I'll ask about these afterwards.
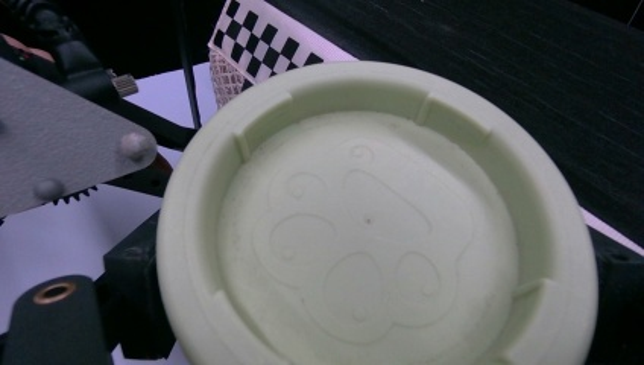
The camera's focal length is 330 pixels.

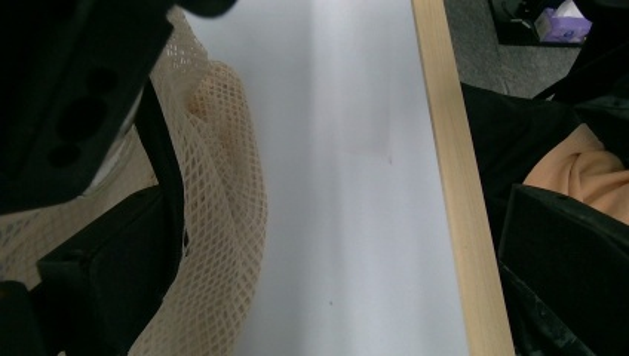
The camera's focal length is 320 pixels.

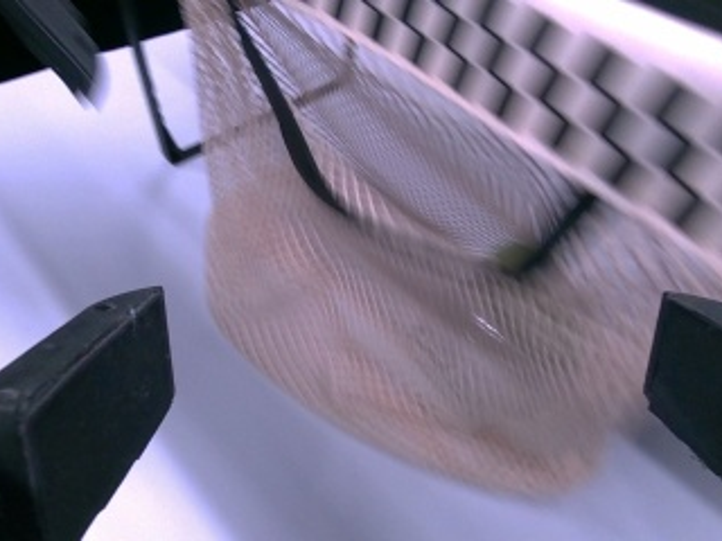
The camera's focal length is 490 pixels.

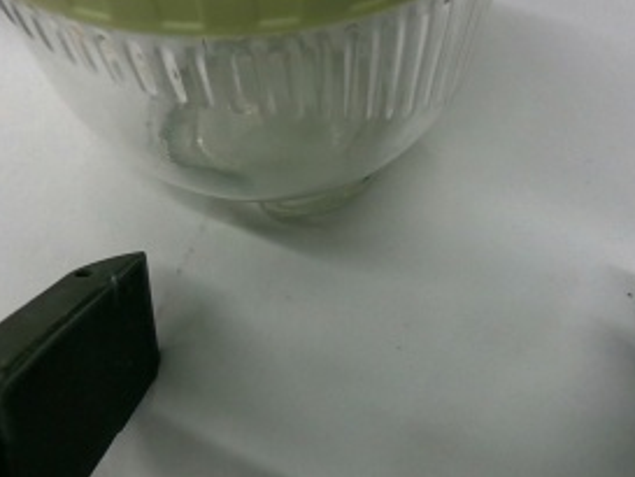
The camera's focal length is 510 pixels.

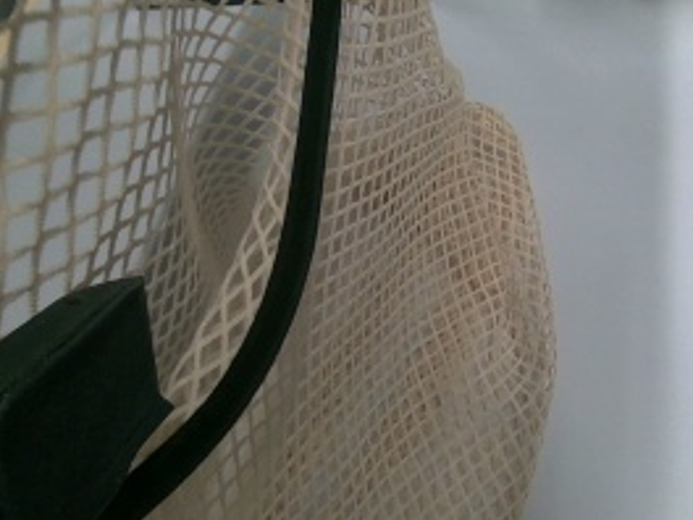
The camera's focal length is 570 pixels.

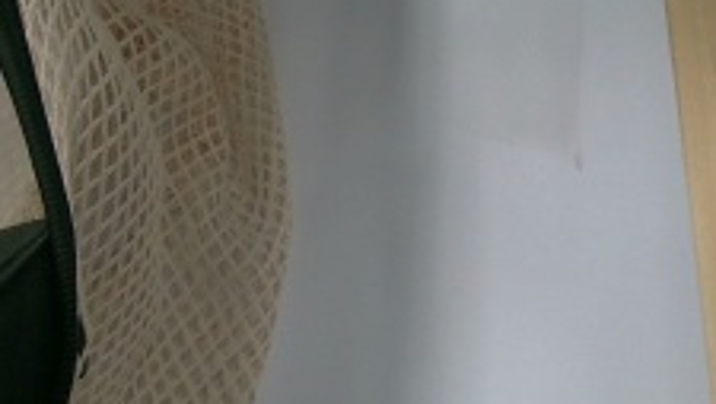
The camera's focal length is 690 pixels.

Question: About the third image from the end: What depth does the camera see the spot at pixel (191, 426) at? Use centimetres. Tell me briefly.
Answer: It's about 9.5 centimeters away.

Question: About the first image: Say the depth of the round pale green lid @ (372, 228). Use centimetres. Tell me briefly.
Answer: Roughly 6.9 centimeters from the viewpoint.

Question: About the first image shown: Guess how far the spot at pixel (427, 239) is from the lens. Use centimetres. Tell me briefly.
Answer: I'd say 6.8 centimeters.

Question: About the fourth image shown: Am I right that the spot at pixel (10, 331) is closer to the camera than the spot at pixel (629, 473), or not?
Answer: yes

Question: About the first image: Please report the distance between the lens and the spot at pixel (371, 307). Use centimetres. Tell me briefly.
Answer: About 6.2 centimeters.

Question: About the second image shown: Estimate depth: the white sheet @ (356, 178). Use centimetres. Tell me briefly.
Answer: I'd say 24.3 centimeters.

